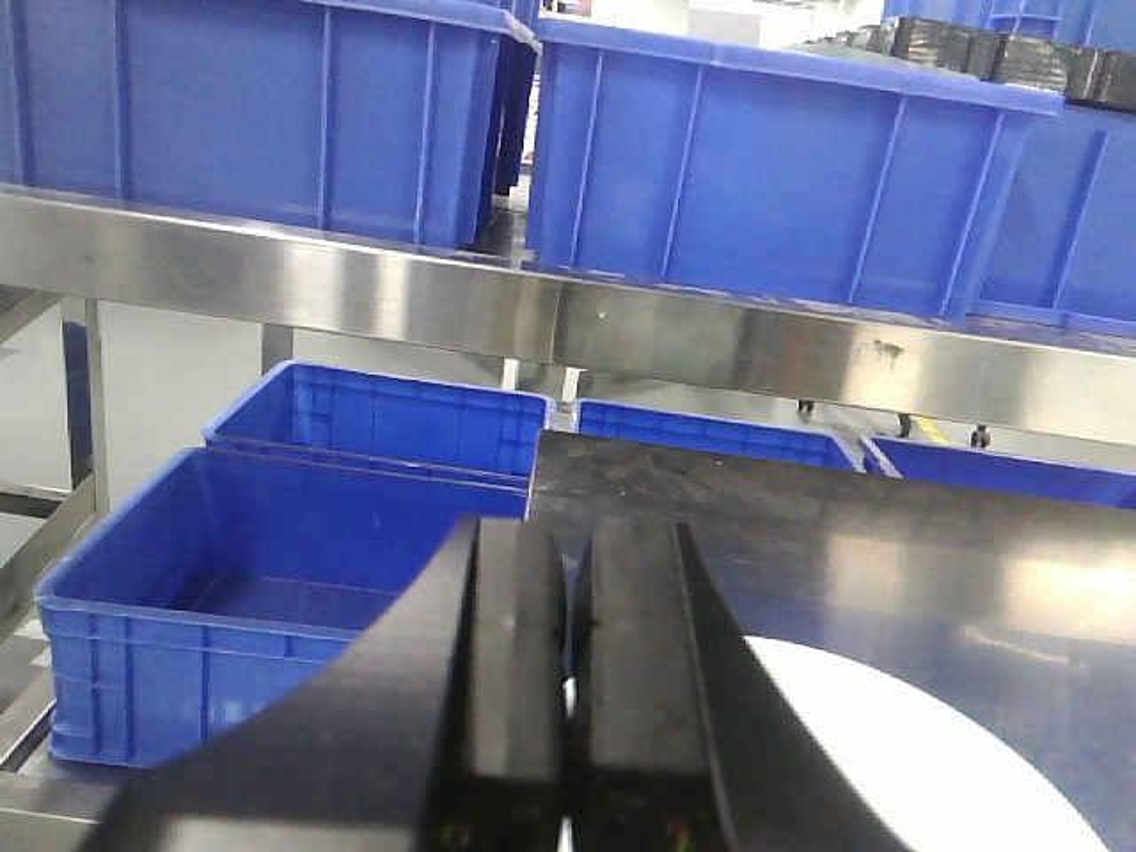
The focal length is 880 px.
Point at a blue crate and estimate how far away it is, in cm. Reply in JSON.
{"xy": [703, 164], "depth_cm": 58.7}
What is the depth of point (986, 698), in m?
0.38
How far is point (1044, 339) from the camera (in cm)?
59.8
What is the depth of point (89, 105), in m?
0.56
